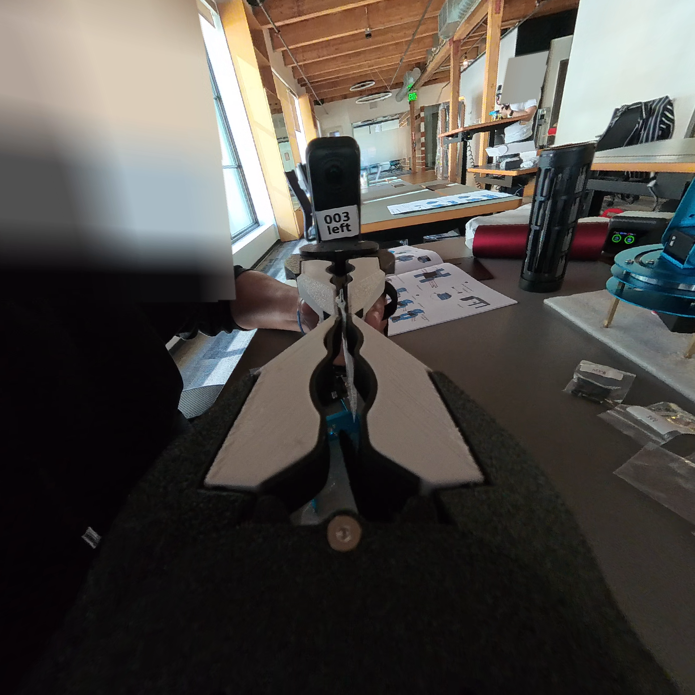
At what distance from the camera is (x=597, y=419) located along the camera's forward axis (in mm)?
235

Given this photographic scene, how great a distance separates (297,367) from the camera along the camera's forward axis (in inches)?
3.84

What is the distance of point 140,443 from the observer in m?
0.282

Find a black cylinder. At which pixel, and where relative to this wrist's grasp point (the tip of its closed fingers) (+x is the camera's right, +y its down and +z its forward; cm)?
(552, 222), offset (27.1, -15.0, 23.1)

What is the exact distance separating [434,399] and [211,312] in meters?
0.409

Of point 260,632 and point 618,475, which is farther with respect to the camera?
point 618,475

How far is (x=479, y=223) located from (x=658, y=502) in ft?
1.863

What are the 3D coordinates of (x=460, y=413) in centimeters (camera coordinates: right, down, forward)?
(3.1, 1.8, 8.0)

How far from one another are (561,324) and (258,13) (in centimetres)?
636.1

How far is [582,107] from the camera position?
16.326 ft

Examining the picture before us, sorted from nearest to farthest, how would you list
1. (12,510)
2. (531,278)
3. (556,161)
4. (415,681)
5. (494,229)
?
(415,681) < (12,510) < (556,161) < (531,278) < (494,229)

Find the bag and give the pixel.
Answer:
(349, 376)

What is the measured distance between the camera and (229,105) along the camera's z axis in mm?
3971

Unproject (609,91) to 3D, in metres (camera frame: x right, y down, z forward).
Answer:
(4.034, -3.956, 4.498)

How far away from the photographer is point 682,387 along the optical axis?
9.56 inches

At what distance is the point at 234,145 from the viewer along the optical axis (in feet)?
13.814

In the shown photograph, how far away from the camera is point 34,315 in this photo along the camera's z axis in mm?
225

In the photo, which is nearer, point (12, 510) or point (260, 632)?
point (260, 632)

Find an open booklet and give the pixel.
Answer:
[443,297]

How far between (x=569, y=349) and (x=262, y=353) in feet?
1.222
